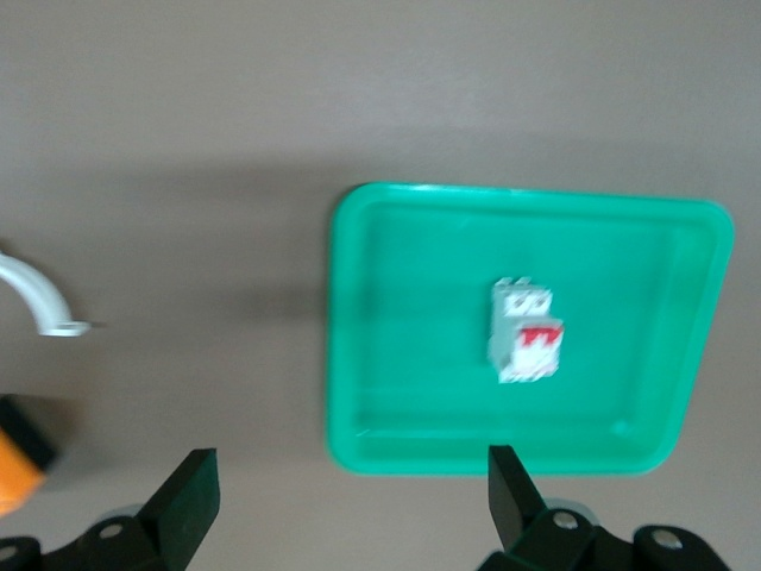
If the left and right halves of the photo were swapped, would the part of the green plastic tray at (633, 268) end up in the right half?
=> no
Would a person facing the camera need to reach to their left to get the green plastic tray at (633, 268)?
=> yes
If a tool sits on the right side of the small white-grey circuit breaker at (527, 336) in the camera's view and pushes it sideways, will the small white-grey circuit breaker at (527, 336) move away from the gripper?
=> no
